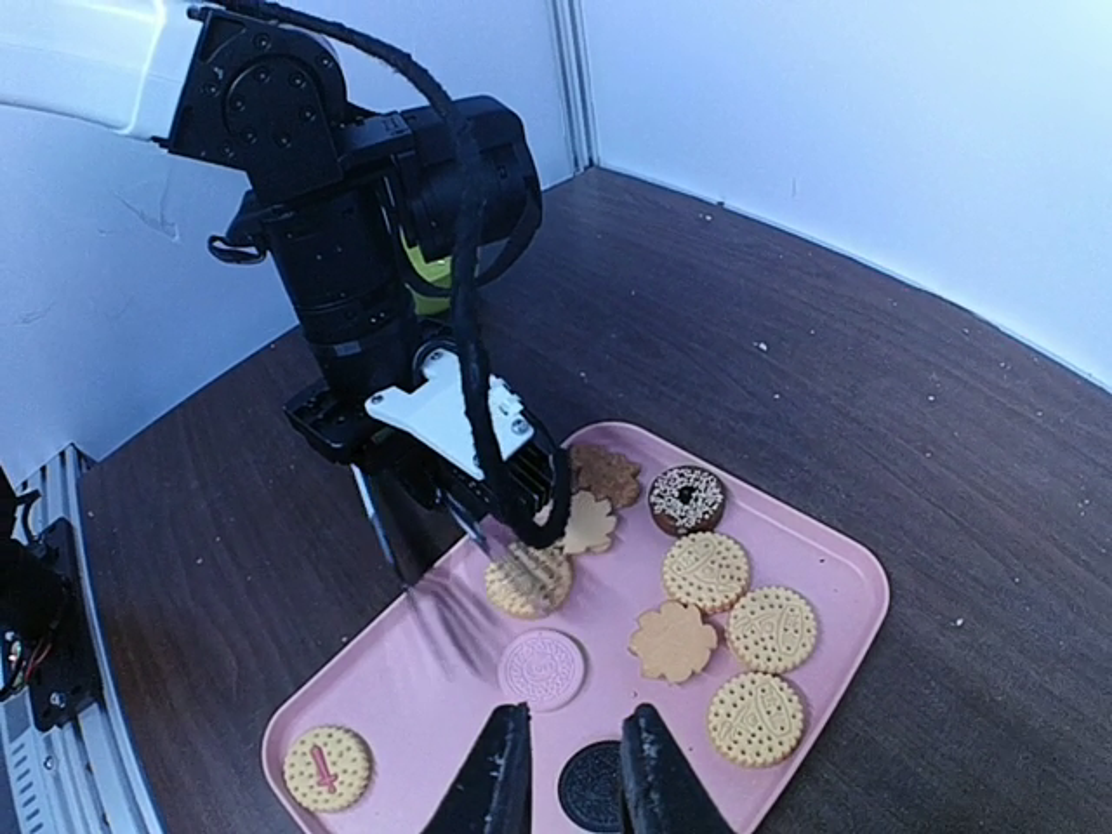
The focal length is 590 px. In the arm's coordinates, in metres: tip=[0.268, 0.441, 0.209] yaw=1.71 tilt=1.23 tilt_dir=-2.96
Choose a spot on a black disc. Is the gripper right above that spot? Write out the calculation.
Black disc: pixel (600, 786)
Where the gripper would land: (626, 831)
Offset right in the picture ≈ -0.011 m
Offset up in the picture ≈ 0.021 m
Picture right, in the arm's axes = (cos(yaw), sin(yaw)) = (cos(1.71), sin(1.71)) = (-0.139, 0.990)
Picture up, in the arm's axes = (-sin(yaw), cos(yaw)) = (-0.990, -0.139)
Move = offset right × picture right + offset up × picture up = -0.011 × (-0.139, 0.990) + 0.021 × (-0.990, -0.139) = (-0.019, -0.014) m
Goal = tip + move = (0.268, 0.441) + (-0.019, -0.014) = (0.249, 0.427) m
Length of the move = √((-0.019)² + (-0.014)²) = 0.024 m
Lined up (within 0.02 m)? 0.024 ≥ 0.02, so no
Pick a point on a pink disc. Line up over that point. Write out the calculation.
Pink disc: pixel (546, 668)
Where the gripper would land: (626, 831)
Offset right in the picture ≈ -0.036 m
Offset up in the picture ≈ 0.086 m
Picture right, in the arm's axes = (cos(yaw), sin(yaw)) = (cos(1.71), sin(1.71)) = (-0.139, 0.990)
Picture up, in the arm's axes = (-sin(yaw), cos(yaw)) = (-0.990, -0.139)
Move = offset right × picture right + offset up × picture up = -0.036 × (-0.139, 0.990) + 0.086 × (-0.990, -0.139) = (-0.080, -0.048) m
Goal = tip + move = (0.268, 0.441) + (-0.080, -0.048) = (0.188, 0.393) m
Length of the move = √((-0.080)² + (-0.048)²) = 0.093 m
Lined up already (within 0.02 m)? 0.093 ≥ 0.02, so no
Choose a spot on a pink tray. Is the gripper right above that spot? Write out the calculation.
Pink tray: pixel (834, 584)
Where the gripper would land: (626, 831)
Offset right in the picture ≈ 0.123 m
Offset up in the picture ≈ 0.117 m
Picture right, in the arm's axes = (cos(yaw), sin(yaw)) = (cos(1.71), sin(1.71)) = (-0.139, 0.990)
Picture up, in the arm's axes = (-sin(yaw), cos(yaw)) = (-0.990, -0.139)
Move = offset right × picture right + offset up × picture up = 0.123 × (-0.139, 0.990) + 0.117 × (-0.990, -0.139) = (-0.133, 0.106) m
Goal = tip + move = (0.268, 0.441) + (-0.133, 0.106) = (0.135, 0.547) m
Length of the move = √((-0.133)² + 0.106²) = 0.170 m
Lined up (within 0.02 m)? 0.170 ≥ 0.02, so no
